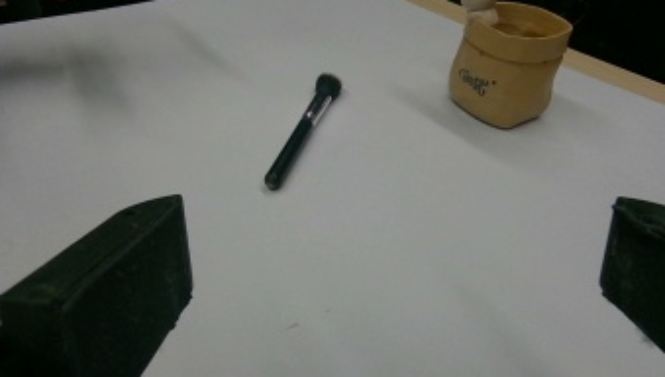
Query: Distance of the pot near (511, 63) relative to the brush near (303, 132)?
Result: 16.0 centimetres.
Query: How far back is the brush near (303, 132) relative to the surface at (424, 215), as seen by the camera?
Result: 5.8 centimetres.
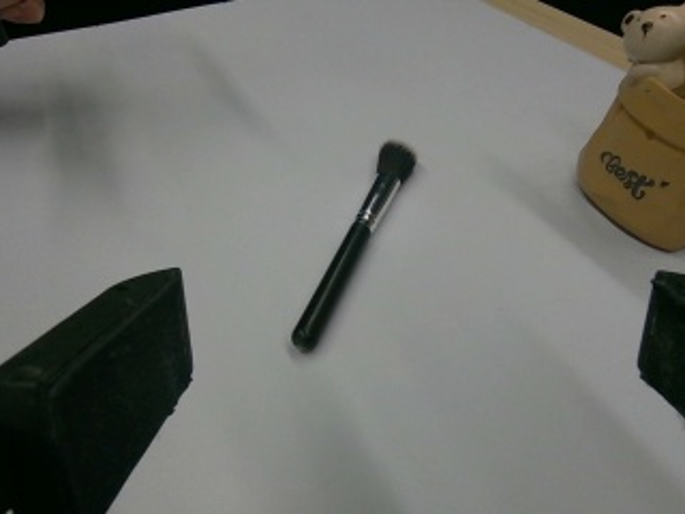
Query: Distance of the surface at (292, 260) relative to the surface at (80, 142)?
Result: 19.0 centimetres.
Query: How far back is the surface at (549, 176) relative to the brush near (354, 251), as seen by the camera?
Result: 4.5 centimetres.
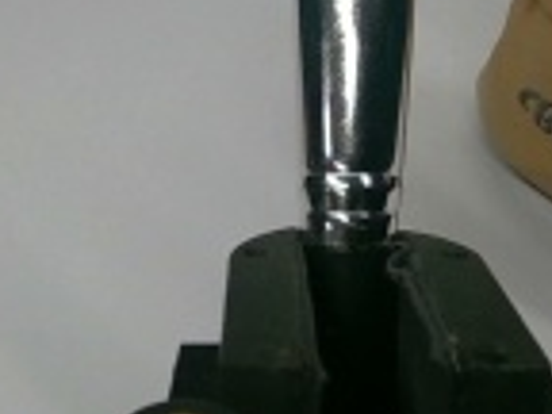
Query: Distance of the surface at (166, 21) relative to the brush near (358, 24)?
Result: 22.0 centimetres.
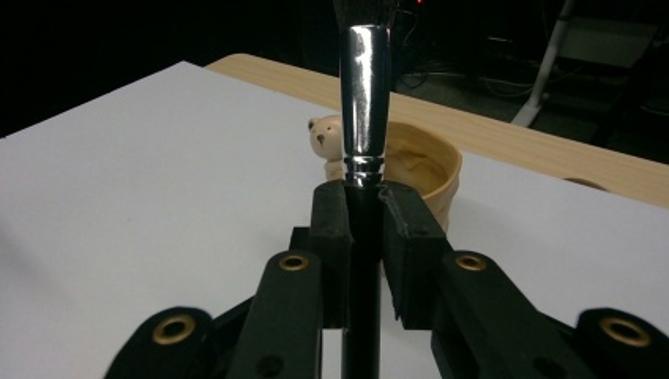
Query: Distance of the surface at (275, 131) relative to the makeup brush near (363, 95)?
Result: 29.6 centimetres.
